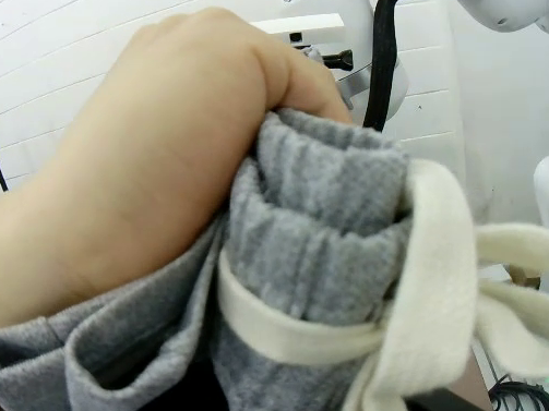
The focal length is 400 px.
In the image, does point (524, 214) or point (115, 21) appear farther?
point (524, 214)

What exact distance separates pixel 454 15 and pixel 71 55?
5.519ft

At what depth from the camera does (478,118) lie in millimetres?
1552

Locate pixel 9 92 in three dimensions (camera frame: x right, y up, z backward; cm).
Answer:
(-133.9, 57.5, -162.5)

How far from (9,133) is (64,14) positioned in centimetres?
71.9

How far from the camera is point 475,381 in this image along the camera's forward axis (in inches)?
20.86

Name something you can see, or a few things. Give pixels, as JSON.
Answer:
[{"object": "white drawstring", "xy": [444, 290]}]

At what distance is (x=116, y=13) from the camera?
147.0cm

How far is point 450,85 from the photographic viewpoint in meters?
1.51

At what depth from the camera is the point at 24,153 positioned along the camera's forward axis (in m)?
1.77

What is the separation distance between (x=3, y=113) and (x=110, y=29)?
774 millimetres

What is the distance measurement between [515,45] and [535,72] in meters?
0.16

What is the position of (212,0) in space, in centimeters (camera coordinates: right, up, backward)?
(-24.5, 84.2, -145.5)

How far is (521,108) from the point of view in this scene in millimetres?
1506

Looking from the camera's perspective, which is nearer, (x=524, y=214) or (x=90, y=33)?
(x=90, y=33)

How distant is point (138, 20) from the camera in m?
1.49

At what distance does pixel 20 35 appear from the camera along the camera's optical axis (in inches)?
58.89
